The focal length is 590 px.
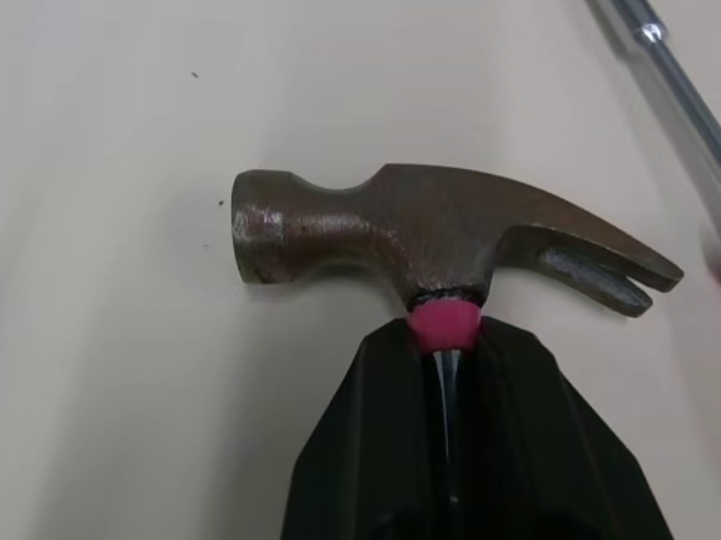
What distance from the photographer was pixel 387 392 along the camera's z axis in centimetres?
7.4

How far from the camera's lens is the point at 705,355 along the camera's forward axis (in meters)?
0.10

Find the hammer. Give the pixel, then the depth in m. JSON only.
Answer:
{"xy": [419, 230], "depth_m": 0.096}

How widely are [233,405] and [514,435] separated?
5.3 cm

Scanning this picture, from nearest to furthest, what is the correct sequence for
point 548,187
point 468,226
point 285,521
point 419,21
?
point 285,521, point 468,226, point 548,187, point 419,21

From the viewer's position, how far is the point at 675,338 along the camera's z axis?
0.349 feet

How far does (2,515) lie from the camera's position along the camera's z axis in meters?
0.09

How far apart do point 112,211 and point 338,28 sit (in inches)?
2.66

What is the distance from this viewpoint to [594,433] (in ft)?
0.22

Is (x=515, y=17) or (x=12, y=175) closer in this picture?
(x=12, y=175)

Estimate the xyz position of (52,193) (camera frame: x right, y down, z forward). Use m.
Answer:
(-0.060, -0.015, 0.117)

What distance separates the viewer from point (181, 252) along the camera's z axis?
0.11m

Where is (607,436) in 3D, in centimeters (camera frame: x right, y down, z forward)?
(2.9, 2.0, 6.7)

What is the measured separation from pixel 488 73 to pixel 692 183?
0.165 ft

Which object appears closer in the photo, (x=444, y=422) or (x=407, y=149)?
(x=444, y=422)

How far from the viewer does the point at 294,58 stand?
0.13 m

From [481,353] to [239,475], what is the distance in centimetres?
4.4

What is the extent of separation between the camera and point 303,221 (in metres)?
0.10
